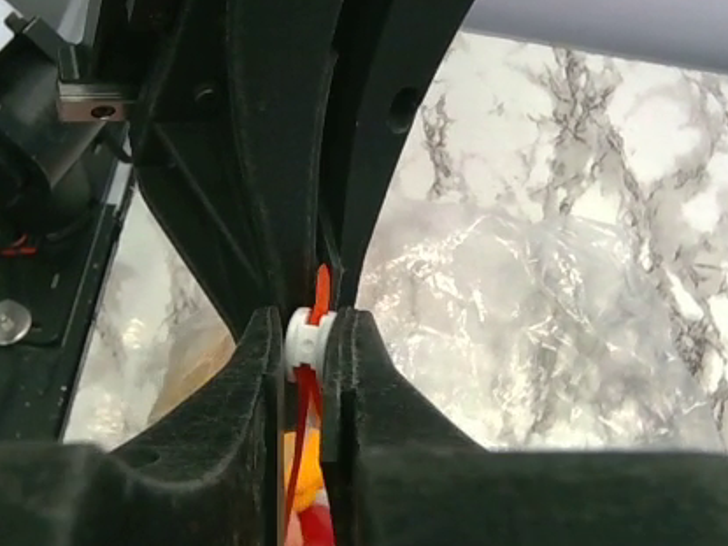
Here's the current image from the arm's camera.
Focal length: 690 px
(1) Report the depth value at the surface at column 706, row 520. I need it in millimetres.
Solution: Approx. 33 millimetres.
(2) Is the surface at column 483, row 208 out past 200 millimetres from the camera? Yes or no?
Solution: Yes.
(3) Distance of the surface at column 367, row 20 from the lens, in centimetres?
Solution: Approx. 12.9 centimetres.
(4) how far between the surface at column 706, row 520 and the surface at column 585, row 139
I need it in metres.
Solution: Approx. 0.582 metres.
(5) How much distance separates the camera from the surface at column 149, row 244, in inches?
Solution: Approx. 18.6 inches.
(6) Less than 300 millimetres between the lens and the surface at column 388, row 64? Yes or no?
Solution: Yes.
